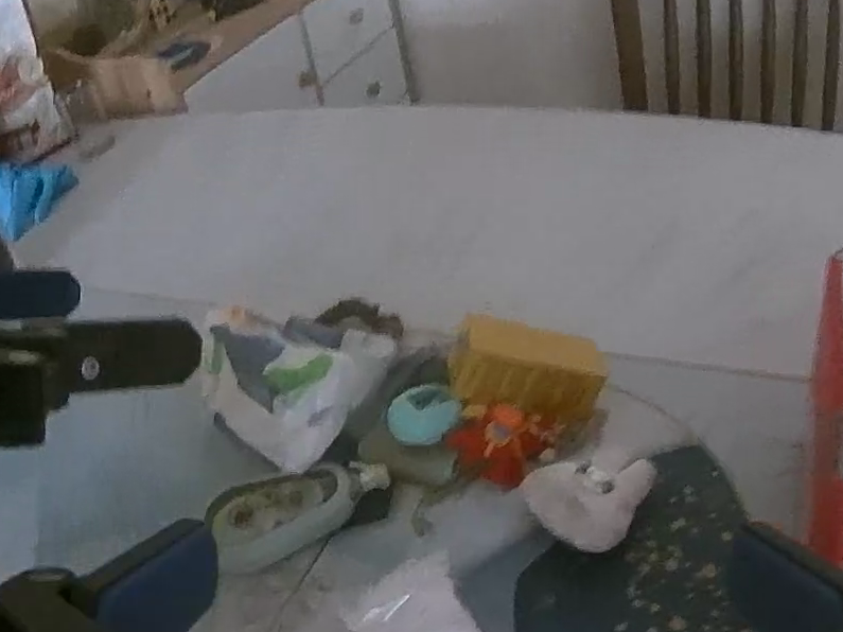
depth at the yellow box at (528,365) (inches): 14.6
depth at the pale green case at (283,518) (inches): 14.0
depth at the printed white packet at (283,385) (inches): 14.6
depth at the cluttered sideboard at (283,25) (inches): 40.7
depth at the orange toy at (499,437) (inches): 14.6
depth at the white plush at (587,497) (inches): 13.0
